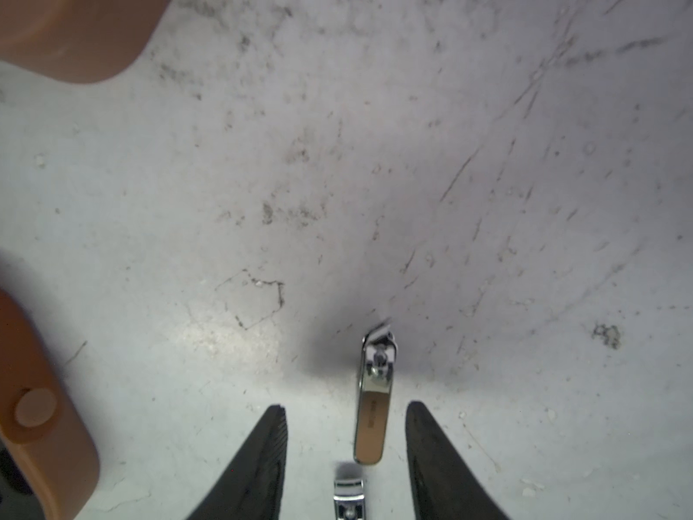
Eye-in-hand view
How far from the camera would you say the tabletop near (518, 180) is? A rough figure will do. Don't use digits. ten centimetres
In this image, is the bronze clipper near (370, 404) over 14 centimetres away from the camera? no
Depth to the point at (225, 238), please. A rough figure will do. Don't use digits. eleven centimetres
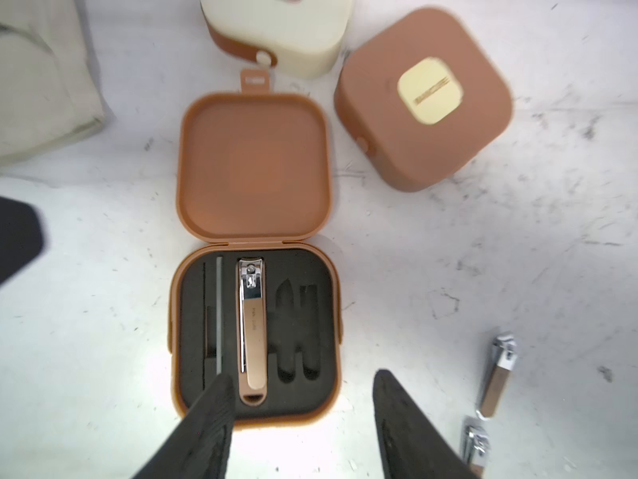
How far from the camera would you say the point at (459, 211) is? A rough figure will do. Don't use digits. twenty-two centimetres
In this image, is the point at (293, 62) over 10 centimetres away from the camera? yes
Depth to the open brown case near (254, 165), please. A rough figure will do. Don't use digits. nineteen centimetres
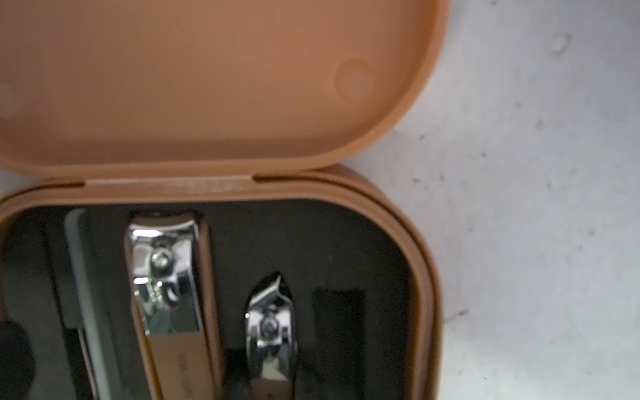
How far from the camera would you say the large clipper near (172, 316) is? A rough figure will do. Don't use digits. eight centimetres
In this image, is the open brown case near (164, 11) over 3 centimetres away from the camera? yes
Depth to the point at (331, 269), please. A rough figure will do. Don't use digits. eight centimetres
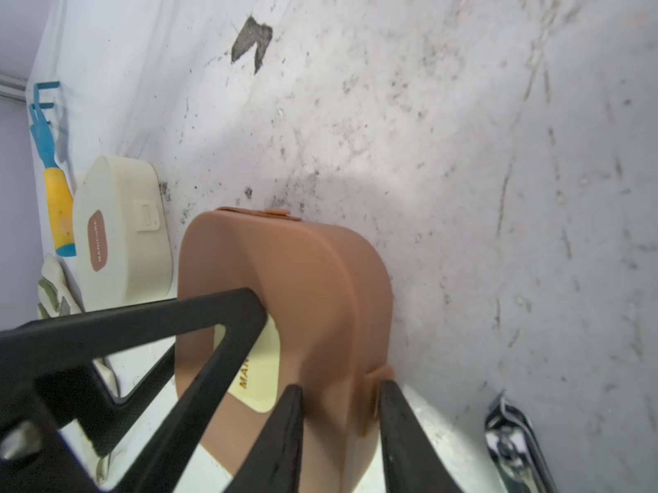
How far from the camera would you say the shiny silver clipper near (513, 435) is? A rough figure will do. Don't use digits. eight centimetres
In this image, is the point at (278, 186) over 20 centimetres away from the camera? no
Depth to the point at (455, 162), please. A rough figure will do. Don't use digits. nine centimetres
